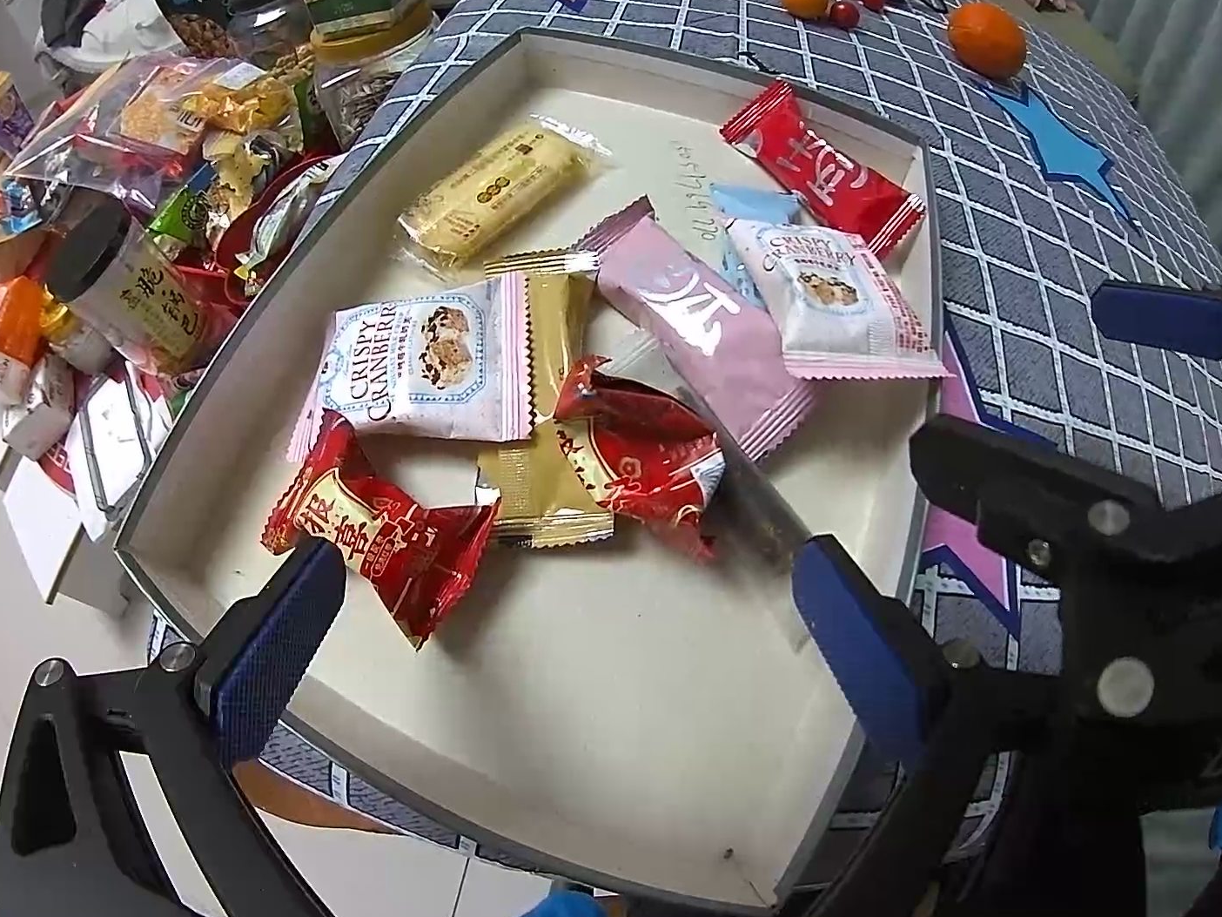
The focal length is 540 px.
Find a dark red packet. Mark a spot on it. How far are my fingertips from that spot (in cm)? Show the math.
Where the fingertips would meet: at (567, 529), depth ~ 13.1 cm
Dark red packet: at (646, 456), depth ~ 12.7 cm
Forward = object depth - fingertip depth = 12.7 - 13.1 = -0.4 cm
Right of the fingertips ~ 1.9 cm
Down from the fingertips ~ -1.9 cm
Straight-line distance = sqrt(forward**2 + right**2 + down**2) = sqrt((-0.4)**2 + 1.9**2 + (-1.9)**2) = 2.7 cm
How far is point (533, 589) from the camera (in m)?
0.142
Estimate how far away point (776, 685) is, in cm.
12.5
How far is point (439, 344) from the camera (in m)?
0.155
